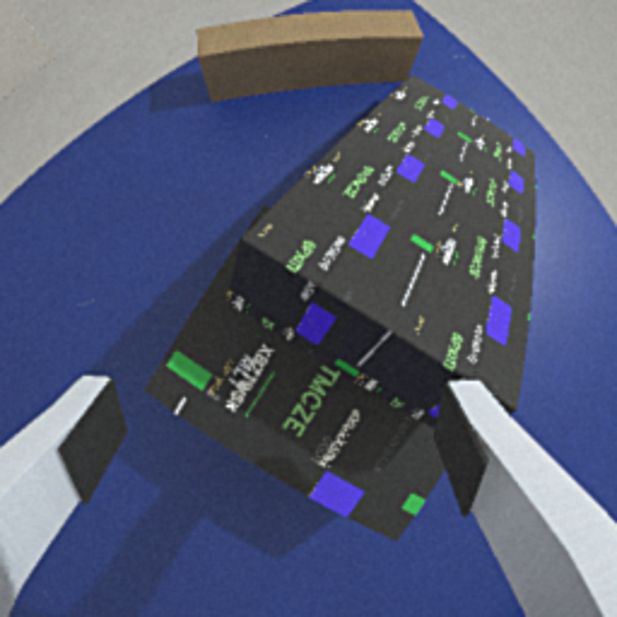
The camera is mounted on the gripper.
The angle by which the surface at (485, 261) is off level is 30 degrees.
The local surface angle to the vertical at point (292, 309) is 30 degrees.
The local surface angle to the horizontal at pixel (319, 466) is 0 degrees.
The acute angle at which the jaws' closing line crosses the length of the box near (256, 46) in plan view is 9 degrees.
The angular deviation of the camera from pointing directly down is 7 degrees.
